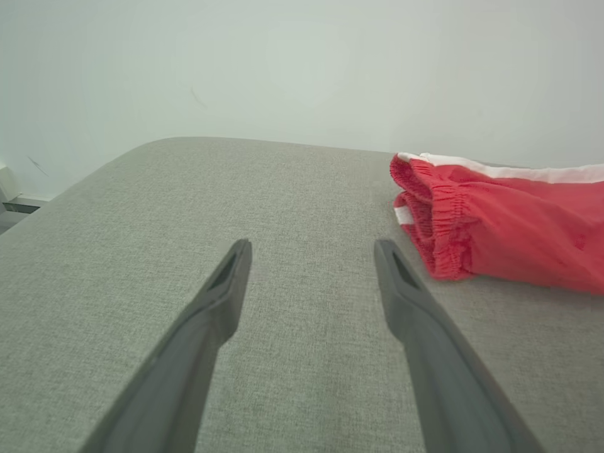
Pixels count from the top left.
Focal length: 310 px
> how far is the gathered waistband at (x=441, y=214) from pixel (x=475, y=308) in real life
Reply in plain English.
Roughly 7.3 cm in a straight line.
> What's the z-distance of the gathered waistband at (x=441, y=214) from the camera? Reply in plain English.
About 20.5 cm.
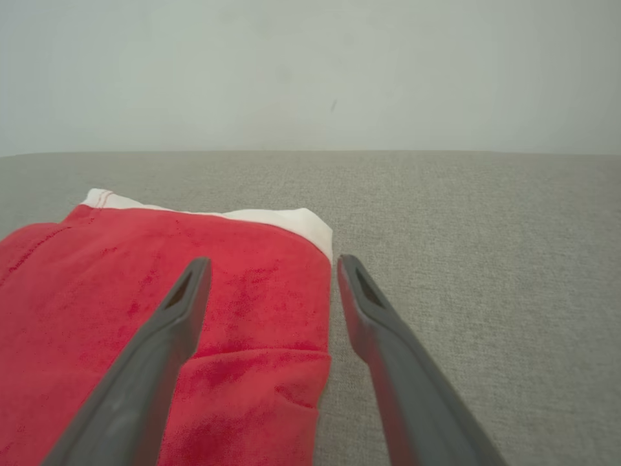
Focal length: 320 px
> how far is pixel (x=445, y=70) from pixel (x=315, y=58) in real life
Reply in plain English.
Roughly 17.3 cm in a straight line.
> What's the z-distance of pixel (x=445, y=70) from the camera? Reply in plain English.
About 44.0 cm.
